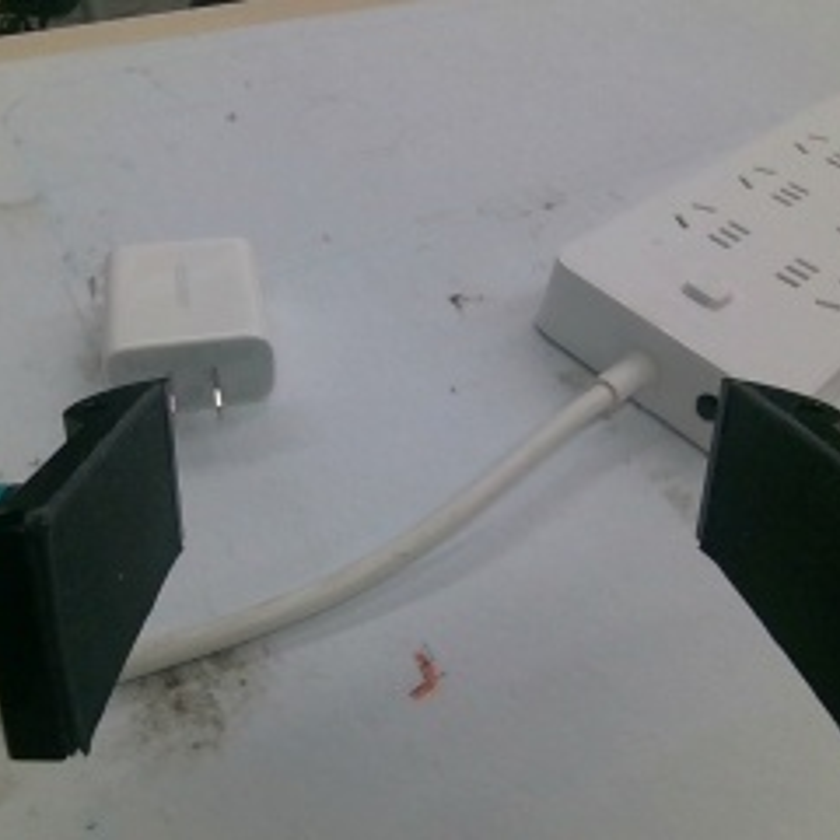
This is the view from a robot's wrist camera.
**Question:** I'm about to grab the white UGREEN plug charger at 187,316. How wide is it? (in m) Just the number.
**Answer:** 0.04

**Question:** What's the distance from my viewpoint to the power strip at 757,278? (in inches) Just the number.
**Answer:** 9

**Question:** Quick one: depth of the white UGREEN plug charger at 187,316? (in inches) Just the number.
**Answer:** 8

